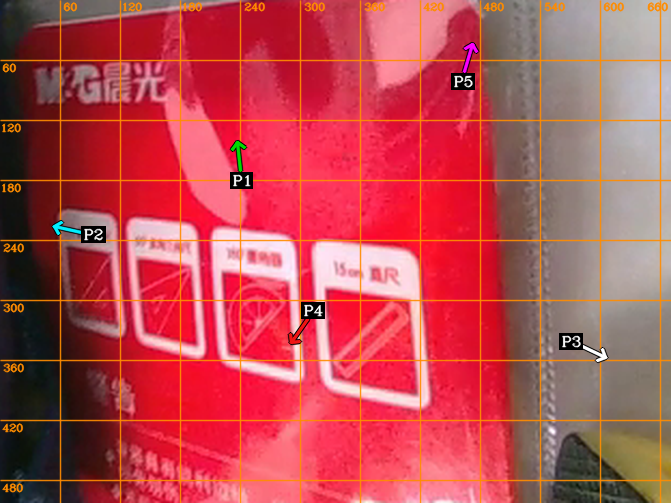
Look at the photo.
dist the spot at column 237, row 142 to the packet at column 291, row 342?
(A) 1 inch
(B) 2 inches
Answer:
(A)
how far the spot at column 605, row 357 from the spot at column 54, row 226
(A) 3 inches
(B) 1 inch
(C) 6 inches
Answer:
(A)
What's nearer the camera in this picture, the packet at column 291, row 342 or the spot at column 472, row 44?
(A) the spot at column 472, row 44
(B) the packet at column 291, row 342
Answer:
(A)
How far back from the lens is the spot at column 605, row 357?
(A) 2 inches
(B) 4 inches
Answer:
(B)
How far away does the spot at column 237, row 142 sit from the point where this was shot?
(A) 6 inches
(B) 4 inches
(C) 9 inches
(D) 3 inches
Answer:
(B)
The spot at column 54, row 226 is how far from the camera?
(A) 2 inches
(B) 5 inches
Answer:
(B)
